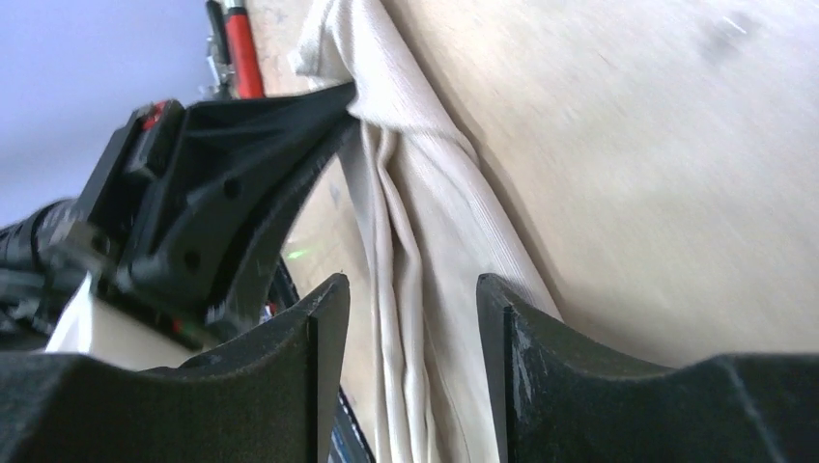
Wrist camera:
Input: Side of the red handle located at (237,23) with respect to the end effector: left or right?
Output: Left
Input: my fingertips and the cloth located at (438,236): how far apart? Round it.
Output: Around 4cm
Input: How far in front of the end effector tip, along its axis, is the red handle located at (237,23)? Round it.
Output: Around 28cm
